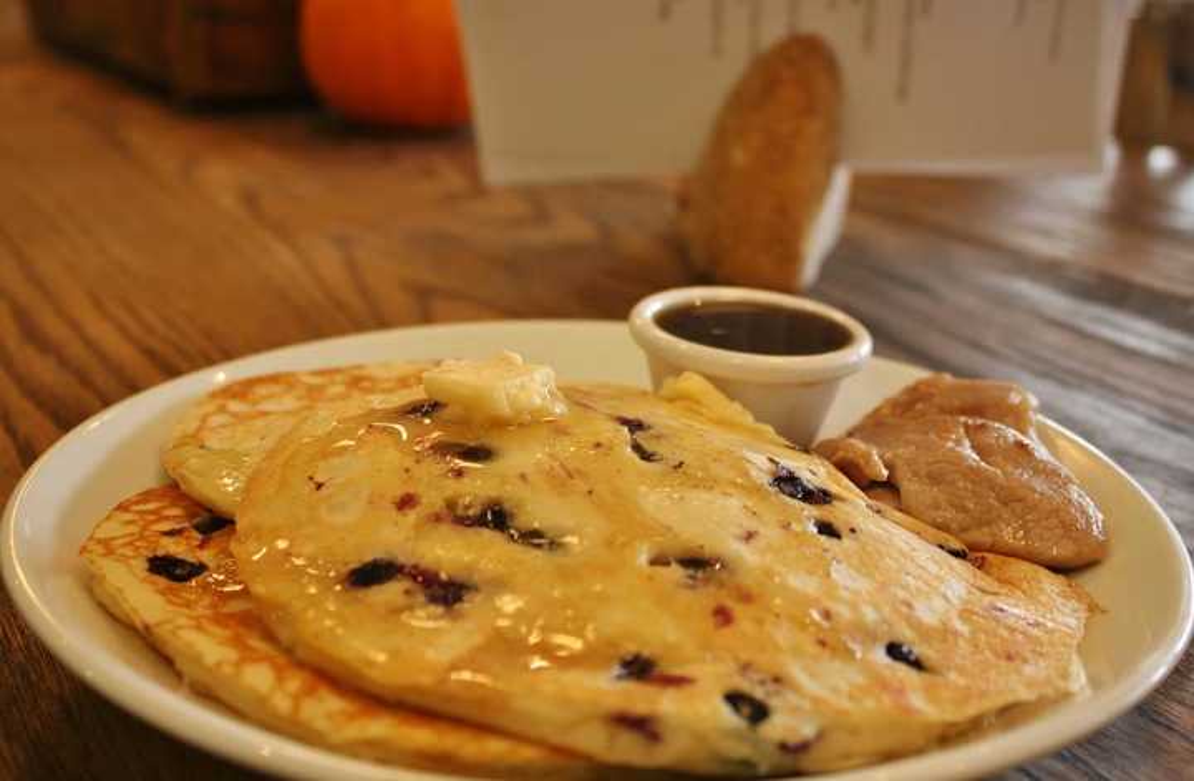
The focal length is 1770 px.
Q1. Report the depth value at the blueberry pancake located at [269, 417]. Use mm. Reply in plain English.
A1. Maybe 483 millimetres.

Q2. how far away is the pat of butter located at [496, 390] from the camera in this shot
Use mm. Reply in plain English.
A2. Its depth is about 427 millimetres.

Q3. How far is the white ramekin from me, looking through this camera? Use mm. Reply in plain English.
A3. Roughly 499 millimetres.

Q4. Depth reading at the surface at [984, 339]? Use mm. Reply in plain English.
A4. Somewhere near 668 millimetres.

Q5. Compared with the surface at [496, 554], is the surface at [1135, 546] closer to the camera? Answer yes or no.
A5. No

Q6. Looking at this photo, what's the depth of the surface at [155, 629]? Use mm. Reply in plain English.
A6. The surface at [155, 629] sits about 394 millimetres away.

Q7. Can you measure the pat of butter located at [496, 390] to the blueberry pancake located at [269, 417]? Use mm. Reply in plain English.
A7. It's about 86 millimetres.

